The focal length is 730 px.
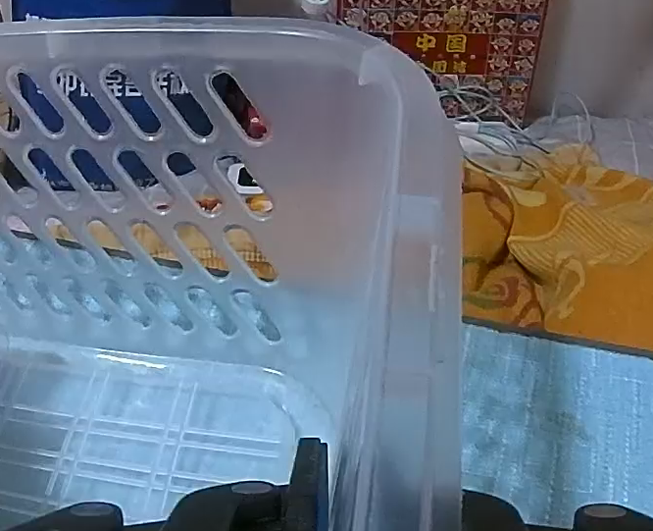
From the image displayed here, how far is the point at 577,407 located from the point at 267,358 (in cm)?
11.2

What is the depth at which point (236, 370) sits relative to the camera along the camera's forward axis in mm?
238

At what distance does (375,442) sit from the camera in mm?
101

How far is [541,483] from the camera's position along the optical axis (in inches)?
8.99

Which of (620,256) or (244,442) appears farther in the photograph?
(620,256)

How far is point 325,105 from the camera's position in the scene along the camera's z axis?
18.0cm

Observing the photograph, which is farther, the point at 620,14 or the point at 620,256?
the point at 620,14

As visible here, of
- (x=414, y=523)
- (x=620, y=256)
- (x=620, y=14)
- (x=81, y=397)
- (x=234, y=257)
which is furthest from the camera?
(x=620, y=14)

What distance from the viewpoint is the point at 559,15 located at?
0.908 m

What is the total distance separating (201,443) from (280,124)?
10.2 cm

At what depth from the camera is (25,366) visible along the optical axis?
9.59 inches

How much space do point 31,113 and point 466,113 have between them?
0.814 meters

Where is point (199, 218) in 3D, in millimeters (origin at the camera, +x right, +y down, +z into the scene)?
(-36, -13, 205)

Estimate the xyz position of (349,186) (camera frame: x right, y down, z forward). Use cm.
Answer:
(0.6, -2.0, 18.9)

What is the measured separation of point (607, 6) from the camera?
89.7cm

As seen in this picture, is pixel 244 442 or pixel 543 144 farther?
pixel 543 144

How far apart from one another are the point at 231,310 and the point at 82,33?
9.5 cm

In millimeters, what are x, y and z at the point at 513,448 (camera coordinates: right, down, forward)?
(63, 62, 238)

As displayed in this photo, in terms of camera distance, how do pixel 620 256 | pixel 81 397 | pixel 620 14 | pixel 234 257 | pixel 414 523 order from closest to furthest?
pixel 414 523, pixel 234 257, pixel 81 397, pixel 620 256, pixel 620 14

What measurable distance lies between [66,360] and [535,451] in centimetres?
16.6

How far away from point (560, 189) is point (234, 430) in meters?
0.599

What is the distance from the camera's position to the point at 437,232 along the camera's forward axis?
0.127 meters

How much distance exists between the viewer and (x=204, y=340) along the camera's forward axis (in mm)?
236
